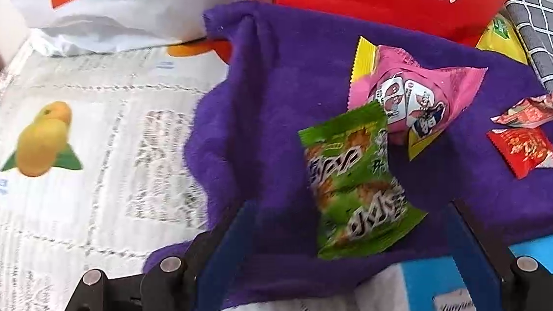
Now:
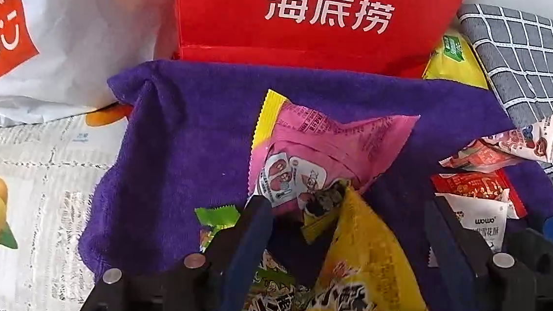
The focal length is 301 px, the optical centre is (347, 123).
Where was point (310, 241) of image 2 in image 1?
[411, 158]
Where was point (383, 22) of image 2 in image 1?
out of view
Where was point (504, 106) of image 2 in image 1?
[542, 80]
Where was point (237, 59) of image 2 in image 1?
[329, 9]
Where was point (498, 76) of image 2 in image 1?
[537, 55]
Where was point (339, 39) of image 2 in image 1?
[418, 3]
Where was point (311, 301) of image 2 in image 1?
[415, 206]
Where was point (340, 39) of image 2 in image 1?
[418, 3]
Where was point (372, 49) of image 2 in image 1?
[443, 15]
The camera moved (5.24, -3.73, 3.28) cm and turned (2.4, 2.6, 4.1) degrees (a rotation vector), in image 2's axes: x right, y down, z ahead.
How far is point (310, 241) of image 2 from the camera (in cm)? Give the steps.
Match in image 1: (411, 158)
Lens distortion: too large to triangulate
Estimated depth ≈ 15.3 cm
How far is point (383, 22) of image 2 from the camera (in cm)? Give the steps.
Match in image 1: out of view, so can't triangulate
Estimated depth ≈ 22.5 cm
